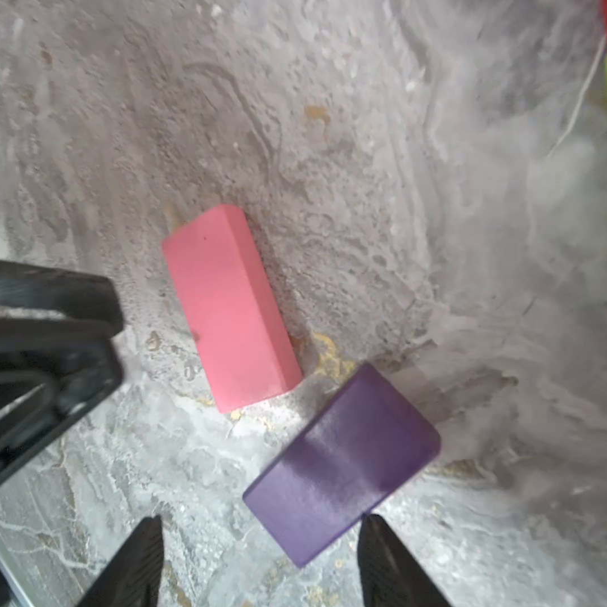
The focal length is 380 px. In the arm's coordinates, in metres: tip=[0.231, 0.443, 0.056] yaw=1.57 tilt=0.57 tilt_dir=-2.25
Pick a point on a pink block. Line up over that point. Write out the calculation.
Pink block: at (212, 254)
Spot straight below the gripper: (303, 488)
Error right in the image: about -0.032 m
Error up in the image: about 0.068 m
Image right, in the arm's axes = (cos(yaw), sin(yaw)) = (cos(1.57), sin(1.57)) = (0.001, 1.000)
Image up, in the arm's axes = (-sin(yaw), cos(yaw)) = (-1.000, 0.001)
Move = error right * image right + error up * image up = -0.032 * (0.001, 1.000) + 0.068 * (-1.000, 0.001) = (-0.068, -0.032) m
Goal = tip + move = (0.231, 0.443) + (-0.068, -0.032) = (0.163, 0.411) m
Distance to move = sqrt((-0.068)^2 + (-0.032)^2) = 0.075 m
Lined up already (within 0.02 m)? 0.075 >= 0.02, so no
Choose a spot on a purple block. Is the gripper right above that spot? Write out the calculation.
Purple block: at (369, 439)
Spot straight below the gripper: (303, 488)
Error right in the image: about 0.019 m
Error up in the image: about 0.018 m
Image right, in the arm's axes = (cos(yaw), sin(yaw)) = (cos(1.57), sin(1.57)) = (0.001, 1.000)
Image up, in the arm's axes = (-sin(yaw), cos(yaw)) = (-1.000, 0.001)
Move = error right * image right + error up * image up = 0.019 * (0.001, 1.000) + 0.018 * (-1.000, 0.001) = (-0.018, 0.019) m
Goal = tip + move = (0.231, 0.443) + (-0.018, 0.019) = (0.213, 0.462) m
Distance to move = sqrt((-0.018)^2 + 0.019^2) = 0.026 m
Lined up (within 0.02 m)? 0.026 >= 0.02, so no
